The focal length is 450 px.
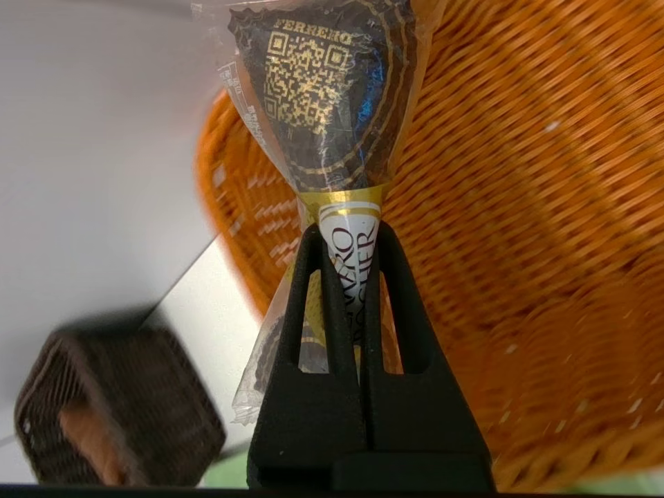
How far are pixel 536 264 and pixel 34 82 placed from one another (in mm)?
221

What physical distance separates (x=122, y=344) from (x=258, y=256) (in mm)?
241

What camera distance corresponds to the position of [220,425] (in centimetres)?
42.2

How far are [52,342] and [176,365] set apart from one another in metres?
0.112

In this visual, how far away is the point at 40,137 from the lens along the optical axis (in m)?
0.179

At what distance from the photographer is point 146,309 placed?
45.4 cm

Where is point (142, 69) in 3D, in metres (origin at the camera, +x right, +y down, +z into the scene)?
(-0.076, -0.072, 0.176)

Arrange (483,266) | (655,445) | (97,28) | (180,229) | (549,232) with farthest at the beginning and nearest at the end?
(180,229), (483,266), (549,232), (97,28), (655,445)

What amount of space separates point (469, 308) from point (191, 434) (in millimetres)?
284

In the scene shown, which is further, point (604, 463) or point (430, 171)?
point (430, 171)

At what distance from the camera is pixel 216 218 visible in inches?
9.05

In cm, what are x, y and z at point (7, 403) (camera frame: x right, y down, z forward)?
(-39.5, 18.8, 51.7)

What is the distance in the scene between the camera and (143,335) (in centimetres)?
42.1

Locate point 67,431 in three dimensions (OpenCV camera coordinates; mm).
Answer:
(-281, 194, 456)

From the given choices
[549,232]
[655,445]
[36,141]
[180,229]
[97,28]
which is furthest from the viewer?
[180,229]

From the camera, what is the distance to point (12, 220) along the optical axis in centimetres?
21.8

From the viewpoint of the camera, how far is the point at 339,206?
0.089 m

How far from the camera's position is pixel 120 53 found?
16.4 centimetres

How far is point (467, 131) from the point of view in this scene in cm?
22.5

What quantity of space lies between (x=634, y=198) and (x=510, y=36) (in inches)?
3.44

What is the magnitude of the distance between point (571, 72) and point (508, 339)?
0.119 m

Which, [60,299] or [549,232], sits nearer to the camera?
[549,232]

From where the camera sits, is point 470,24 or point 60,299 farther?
point 60,299
